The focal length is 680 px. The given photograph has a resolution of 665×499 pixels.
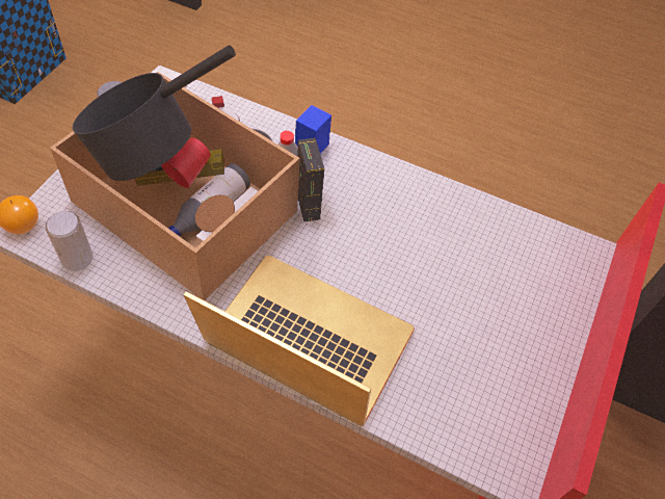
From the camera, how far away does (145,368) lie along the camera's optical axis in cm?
199.8

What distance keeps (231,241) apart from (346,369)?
1.076 feet

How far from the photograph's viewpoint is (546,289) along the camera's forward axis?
1417 millimetres

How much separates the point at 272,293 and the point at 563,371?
578 millimetres

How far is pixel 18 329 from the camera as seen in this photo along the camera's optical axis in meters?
2.042

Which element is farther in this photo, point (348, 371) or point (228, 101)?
point (228, 101)

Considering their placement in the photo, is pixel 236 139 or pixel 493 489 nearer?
pixel 493 489

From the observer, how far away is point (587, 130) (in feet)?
8.880

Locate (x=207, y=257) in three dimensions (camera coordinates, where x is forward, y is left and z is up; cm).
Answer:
(125.2, 23.4, -1.5)

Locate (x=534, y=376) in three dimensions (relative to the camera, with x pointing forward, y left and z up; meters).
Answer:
(1.301, -0.381, -0.241)

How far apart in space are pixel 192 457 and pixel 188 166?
35.34 inches

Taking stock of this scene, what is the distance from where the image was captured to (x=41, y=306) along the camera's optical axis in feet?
6.865

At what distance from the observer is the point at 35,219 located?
1387 mm

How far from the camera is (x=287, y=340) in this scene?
1.293 m

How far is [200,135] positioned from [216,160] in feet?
0.444

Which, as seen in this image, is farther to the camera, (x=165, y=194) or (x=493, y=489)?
(x=165, y=194)

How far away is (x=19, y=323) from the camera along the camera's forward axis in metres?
2.052
